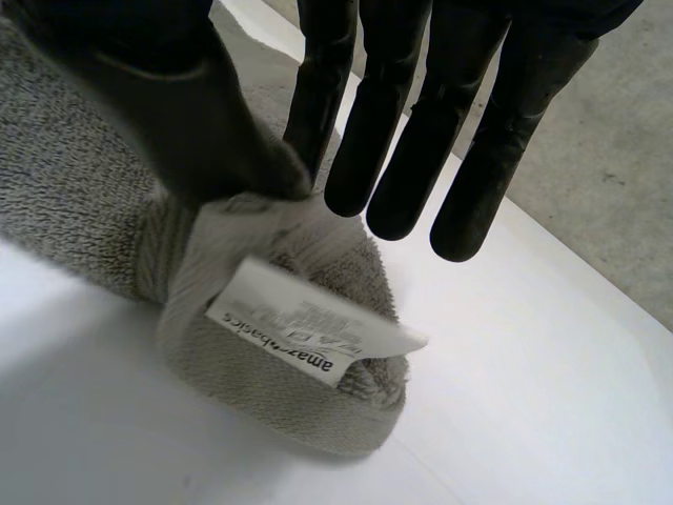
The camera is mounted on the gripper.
| pixel <556, 194> observed depth | 600 mm |
| measured depth of pixel <538, 248> | 510 mm |
| pixel <632, 26> camera range | 506 mm |
| distance between pixel <632, 26> and pixel <604, 273> | 325 mm |
| range to pixel <604, 273> | 603 mm |
| measured depth of pixel <652, 343> | 473 mm |
| estimated depth of pixel <649, 199> | 553 mm |
| pixel <640, 265> range from camera | 581 mm |
